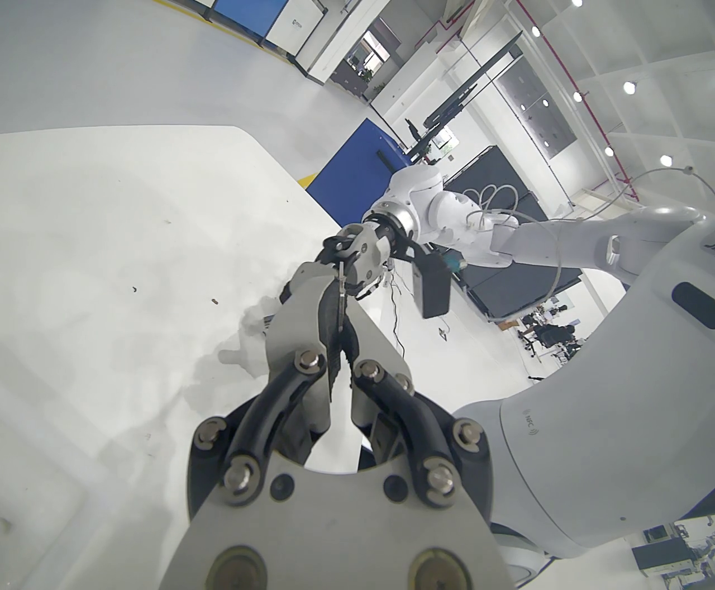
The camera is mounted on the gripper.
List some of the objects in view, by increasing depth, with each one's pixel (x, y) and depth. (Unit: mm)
- blue cabinet: [360, 172]; 1159 mm
- black panel: [496, 293]; 4147 mm

